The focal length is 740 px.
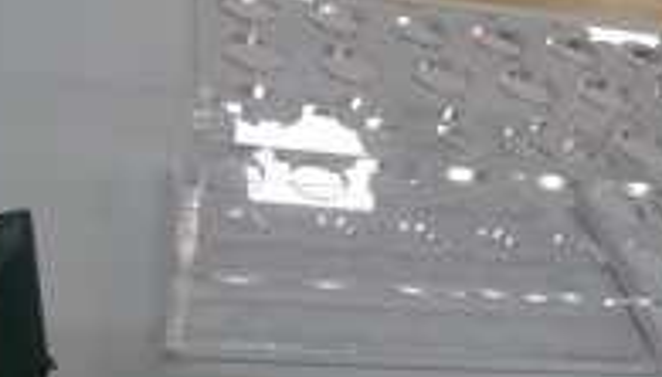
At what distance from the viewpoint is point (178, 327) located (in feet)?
0.620

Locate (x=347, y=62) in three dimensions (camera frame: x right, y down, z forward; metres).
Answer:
(0.004, -0.031, 0.186)

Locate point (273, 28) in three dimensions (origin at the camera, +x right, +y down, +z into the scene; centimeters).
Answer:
(-1.5, -4.0, 18.9)

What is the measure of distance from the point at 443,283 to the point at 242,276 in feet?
0.179

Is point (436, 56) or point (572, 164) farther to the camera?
point (436, 56)

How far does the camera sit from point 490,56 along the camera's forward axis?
8.11 inches

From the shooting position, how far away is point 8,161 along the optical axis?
0.233 meters

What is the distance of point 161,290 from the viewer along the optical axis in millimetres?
206

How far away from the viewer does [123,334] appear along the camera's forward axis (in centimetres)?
19.1

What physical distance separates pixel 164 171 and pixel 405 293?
0.090 metres

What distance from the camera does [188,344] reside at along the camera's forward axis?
192 mm

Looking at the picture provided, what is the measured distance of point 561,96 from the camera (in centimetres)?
19.8

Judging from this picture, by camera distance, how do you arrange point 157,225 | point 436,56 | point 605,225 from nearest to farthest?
point 436,56 → point 157,225 → point 605,225

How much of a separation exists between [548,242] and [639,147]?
0.057 meters

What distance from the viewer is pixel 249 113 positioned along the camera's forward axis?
0.156m

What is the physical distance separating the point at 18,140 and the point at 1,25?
0.077m

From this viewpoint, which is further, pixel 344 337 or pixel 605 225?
pixel 605 225
